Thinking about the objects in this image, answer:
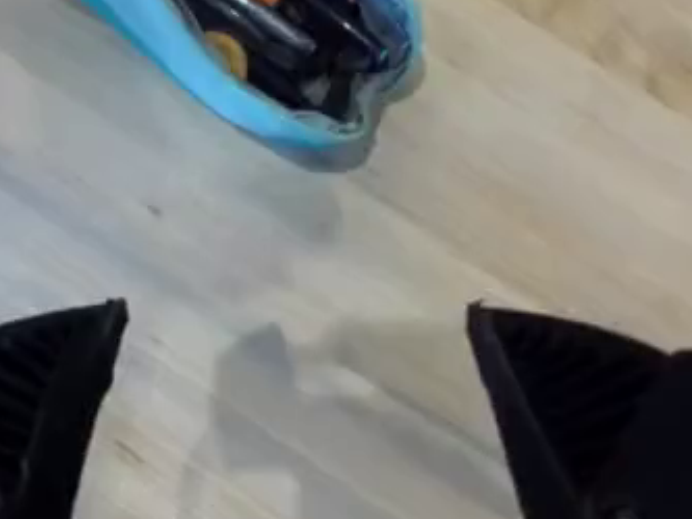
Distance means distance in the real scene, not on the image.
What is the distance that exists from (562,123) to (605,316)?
11.3cm

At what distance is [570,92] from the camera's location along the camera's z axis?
0.449 meters

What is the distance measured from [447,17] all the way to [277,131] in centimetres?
12.9

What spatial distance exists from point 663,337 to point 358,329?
0.172 metres

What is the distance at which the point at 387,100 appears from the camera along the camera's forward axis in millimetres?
445

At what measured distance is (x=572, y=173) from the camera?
0.447 meters

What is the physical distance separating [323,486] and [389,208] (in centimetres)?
16.4

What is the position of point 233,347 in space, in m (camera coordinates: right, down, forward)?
(-0.065, 0.051, 0.435)

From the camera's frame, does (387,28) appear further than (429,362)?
No

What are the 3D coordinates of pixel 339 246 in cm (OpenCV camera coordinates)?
(-0.4, -0.8, 44.0)

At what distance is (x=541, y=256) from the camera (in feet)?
1.457

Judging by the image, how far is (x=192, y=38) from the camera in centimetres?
38.0

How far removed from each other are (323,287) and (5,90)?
0.728ft

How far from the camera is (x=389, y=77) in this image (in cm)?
40.5

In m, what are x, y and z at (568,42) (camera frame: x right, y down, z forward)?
(0.128, -0.126, 0.451)

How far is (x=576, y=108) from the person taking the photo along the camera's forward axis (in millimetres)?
449

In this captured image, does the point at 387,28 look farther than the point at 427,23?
No

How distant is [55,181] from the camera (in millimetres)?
435

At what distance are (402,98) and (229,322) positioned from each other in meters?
0.164

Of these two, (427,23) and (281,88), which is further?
(427,23)

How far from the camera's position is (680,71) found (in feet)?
1.484
